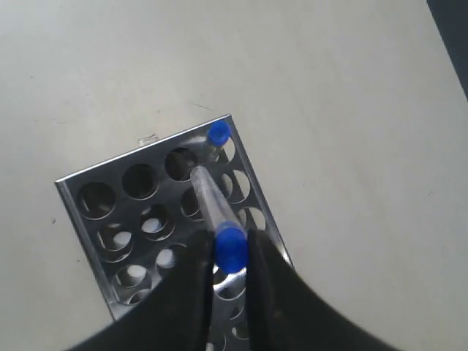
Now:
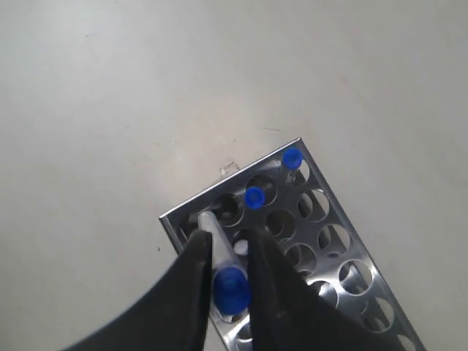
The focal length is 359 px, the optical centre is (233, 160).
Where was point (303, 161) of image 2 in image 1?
[230, 139]
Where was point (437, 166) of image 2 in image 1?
[350, 165]
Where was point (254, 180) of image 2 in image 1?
[175, 154]
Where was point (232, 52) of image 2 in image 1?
[166, 14]
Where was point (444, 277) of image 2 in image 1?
[343, 270]
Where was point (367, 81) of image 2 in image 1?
[299, 73]
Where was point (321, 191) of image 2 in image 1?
[244, 173]
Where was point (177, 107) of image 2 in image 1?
[95, 62]
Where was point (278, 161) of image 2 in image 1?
[204, 137]
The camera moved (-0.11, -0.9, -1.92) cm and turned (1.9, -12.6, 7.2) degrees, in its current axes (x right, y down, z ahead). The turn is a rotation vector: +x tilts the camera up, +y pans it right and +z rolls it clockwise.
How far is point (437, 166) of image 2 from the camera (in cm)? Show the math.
Same point in image 1: (350, 165)
Lens distortion: small
With the camera's turn undone = (350, 165) rotated by (-1.9, 12.6, -7.2) degrees = (446, 156)
Disparity in y = 156 - 166 = -10 px
Pixels from centre = 156 - 160 = -4 px
Depth = (focal length * move down - pixels from centre * move ahead) / disparity = (359 * (-0.9) - (-4) * (-1.92)) / (-10) = (-323.1 - 7.68) / (-10) = -330.78 / (-10) = 33.1 cm
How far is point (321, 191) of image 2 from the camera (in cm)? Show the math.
Same point in image 1: (244, 173)
Lens distortion: small
With the camera's turn undone = (244, 173) rotated by (-1.9, 12.6, -7.2) degrees = (327, 179)
Disparity in y = 179 - 191 = -12 px
Pixels from centre = 179 - 160 = 19 px
Depth = (focal length * move down - pixels from centre * move ahead) / disparity = (359 * (-0.9) - 19 * (-1.92)) / (-12) = (-323.1 - (-36.48)) / (-12) = -286.62 / (-12) = 23.9 cm
